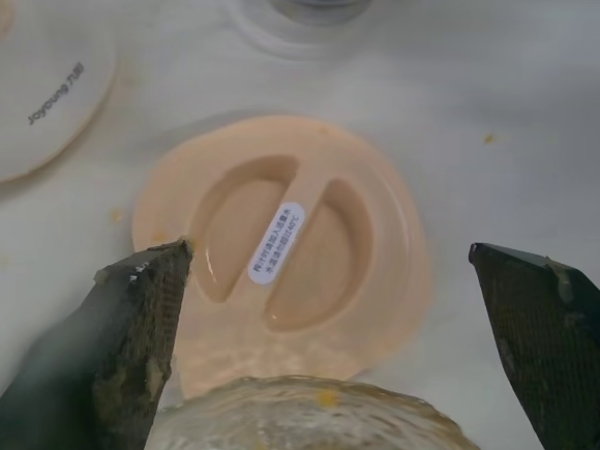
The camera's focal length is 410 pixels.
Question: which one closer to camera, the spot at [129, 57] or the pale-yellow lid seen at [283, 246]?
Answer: the pale-yellow lid seen at [283, 246]

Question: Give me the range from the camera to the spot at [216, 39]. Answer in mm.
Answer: ~234 mm

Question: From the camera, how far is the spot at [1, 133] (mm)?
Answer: ~170 mm

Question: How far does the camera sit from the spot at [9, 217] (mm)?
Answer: ~197 mm

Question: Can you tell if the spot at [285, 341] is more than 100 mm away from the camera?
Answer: yes

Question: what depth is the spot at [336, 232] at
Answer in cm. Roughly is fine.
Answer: ~19 cm

